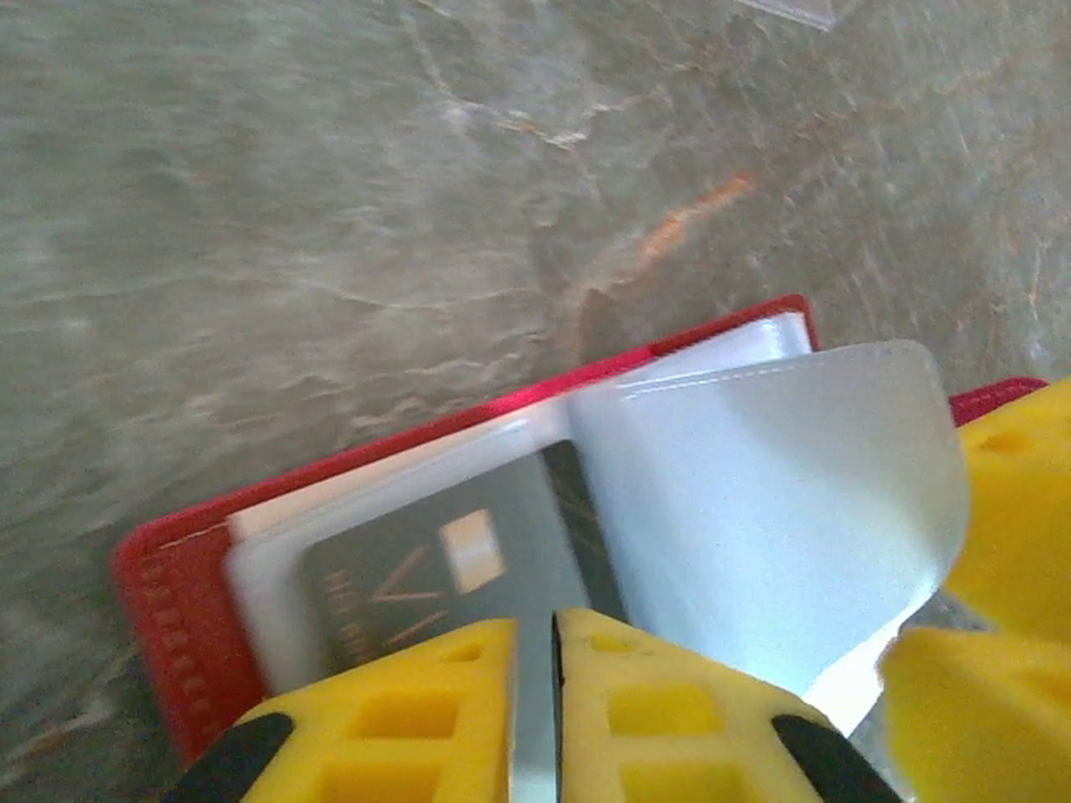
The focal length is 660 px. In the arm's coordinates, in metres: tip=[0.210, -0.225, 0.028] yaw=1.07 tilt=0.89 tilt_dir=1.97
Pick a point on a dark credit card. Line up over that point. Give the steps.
Dark credit card: pixel (419, 567)
Going straight down, the gripper lands at: (504, 640)
Error right in the image ≈ -0.014 m
Error up in the image ≈ 0.012 m
Image right, in the arm's axes = (cos(yaw), sin(yaw)) = (cos(1.07), sin(1.07)) = (0.480, 0.877)
Image up, in the arm's axes = (-sin(yaw), cos(yaw)) = (-0.877, 0.480)
Move = error right · image right + error up · image up = -0.014 · (0.480, 0.877) + 0.012 · (-0.877, 0.480) = (-0.017, -0.007) m
Goal = tip + move = (0.210, -0.225) + (-0.017, -0.007) = (0.193, -0.232) m
Length of the move = √((-0.017)² + (-0.007)²) = 0.018 m
Lined up already (within 0.02 m)? 0.018 < 0.02, so yes
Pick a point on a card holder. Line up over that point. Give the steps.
Card holder: pixel (174, 584)
Going straight down, the gripper lands at: (504, 640)
Error right in the image ≈ -0.044 m
Error up in the image ≈ 0.010 m
Image right, in the arm's axes = (cos(yaw), sin(yaw)) = (cos(1.07), sin(1.07)) = (0.480, 0.877)
Image up, in the arm's axes = (-sin(yaw), cos(yaw)) = (-0.877, 0.480)
Move = error right · image right + error up · image up = -0.044 · (0.480, 0.877) + 0.010 · (-0.877, 0.480) = (-0.030, -0.034) m
Goal = tip + move = (0.210, -0.225) + (-0.030, -0.034) = (0.180, -0.259) m
Length of the move = √((-0.030)² + (-0.034)²) = 0.045 m
Lined up already (within 0.02 m)? 0.045 ≥ 0.02, so no
